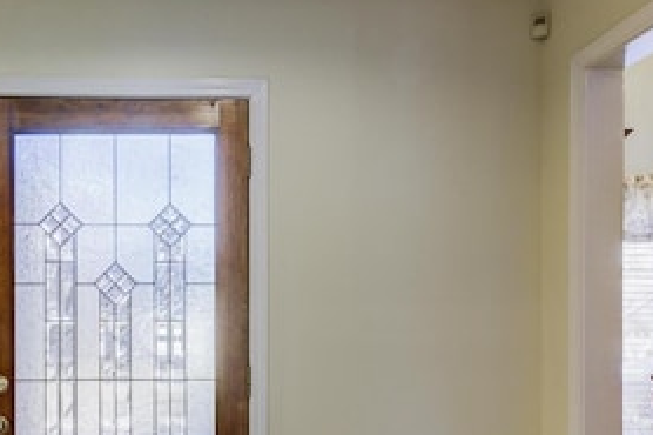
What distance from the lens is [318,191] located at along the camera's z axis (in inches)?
105

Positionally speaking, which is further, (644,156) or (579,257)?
(644,156)

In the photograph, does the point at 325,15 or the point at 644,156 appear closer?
the point at 325,15

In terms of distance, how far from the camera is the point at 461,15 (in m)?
2.85

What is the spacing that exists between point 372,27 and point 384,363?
1210 millimetres

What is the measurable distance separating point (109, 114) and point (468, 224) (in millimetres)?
1347

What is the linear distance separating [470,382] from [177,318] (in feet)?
3.57

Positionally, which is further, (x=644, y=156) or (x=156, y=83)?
(x=644, y=156)

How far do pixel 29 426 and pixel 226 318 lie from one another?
802mm

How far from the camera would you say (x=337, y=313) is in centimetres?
263

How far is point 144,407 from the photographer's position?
8.21ft

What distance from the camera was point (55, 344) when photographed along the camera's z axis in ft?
8.13

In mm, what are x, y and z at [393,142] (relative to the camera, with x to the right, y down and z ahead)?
(229, -256, 2746)

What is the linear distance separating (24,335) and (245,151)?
1.02m

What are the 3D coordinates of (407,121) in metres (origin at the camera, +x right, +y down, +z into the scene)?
(0.28, -0.33, 2.76)

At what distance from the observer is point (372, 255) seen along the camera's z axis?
8.79ft

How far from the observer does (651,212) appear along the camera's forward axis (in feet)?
14.3

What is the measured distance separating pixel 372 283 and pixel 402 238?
20cm

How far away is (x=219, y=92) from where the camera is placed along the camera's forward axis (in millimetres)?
2662

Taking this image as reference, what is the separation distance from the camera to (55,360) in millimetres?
2474

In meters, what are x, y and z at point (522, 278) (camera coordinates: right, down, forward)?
(0.70, 0.24, 2.75)
